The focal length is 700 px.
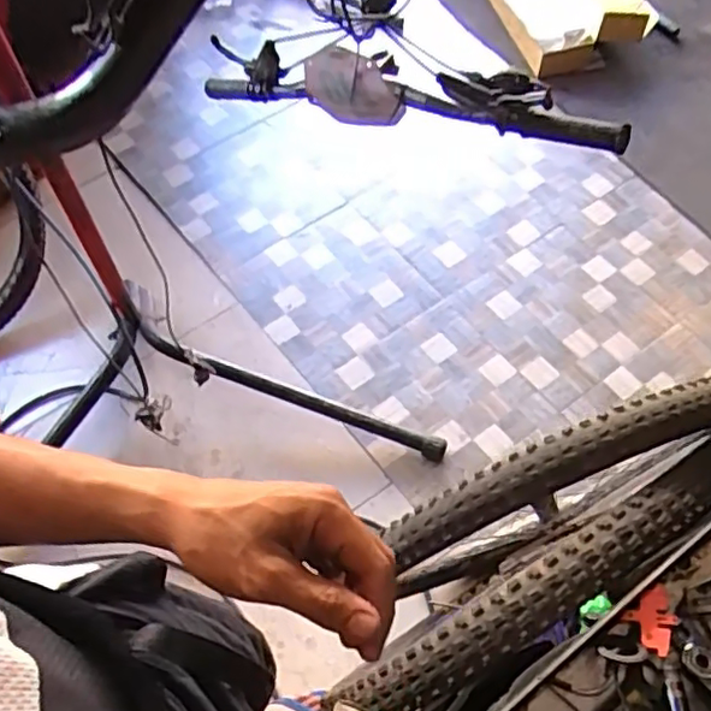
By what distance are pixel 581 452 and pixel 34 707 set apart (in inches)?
23.17

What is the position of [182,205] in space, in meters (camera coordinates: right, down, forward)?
(-0.429, -0.366, 1.859)

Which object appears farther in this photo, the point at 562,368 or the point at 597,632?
the point at 562,368

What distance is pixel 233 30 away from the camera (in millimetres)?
2178

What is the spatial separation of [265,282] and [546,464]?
44.35 inches

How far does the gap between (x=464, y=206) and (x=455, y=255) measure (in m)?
0.140

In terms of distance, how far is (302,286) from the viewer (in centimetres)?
174.9

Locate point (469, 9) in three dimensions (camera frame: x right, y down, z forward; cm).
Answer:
(34.9, -100.5, 219.2)

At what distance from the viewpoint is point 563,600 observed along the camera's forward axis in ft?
2.212

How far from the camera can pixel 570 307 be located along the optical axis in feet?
5.473

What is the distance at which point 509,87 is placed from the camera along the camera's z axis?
89.6 cm

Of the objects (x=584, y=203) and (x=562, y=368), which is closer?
(x=562, y=368)

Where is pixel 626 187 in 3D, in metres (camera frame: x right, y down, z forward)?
(0.711, -0.428, 1.844)

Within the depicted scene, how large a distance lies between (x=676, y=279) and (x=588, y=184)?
1.173ft

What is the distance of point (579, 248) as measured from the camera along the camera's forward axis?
177.1cm

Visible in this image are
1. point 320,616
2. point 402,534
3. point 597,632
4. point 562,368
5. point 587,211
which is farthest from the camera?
point 587,211

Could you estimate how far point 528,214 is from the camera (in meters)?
1.801

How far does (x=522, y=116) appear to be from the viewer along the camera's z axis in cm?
91.0

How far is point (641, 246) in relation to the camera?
175.5 centimetres

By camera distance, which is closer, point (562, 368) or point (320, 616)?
point (320, 616)

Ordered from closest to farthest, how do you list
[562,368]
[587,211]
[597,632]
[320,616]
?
1. [320,616]
2. [597,632]
3. [562,368]
4. [587,211]

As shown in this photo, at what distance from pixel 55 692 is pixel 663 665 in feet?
1.276

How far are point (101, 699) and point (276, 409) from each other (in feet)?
3.898
